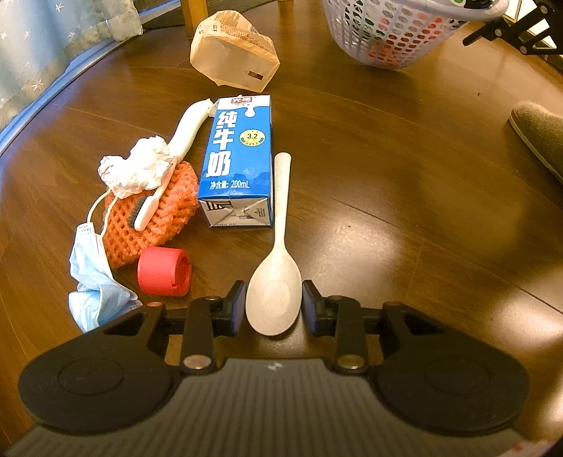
the surface at column 393, row 60 z-depth ... 28 centimeters
estimated depth of the surface at column 443, row 96 ... 28 centimeters
camera range to the surface at column 334, row 229 ... 20 centimeters
farther from viewpoint the surface at column 235, row 55 vs the surface at column 346, row 245 ... The surface at column 235, row 55
the surface at column 94, row 171 camera depth ... 26 centimeters
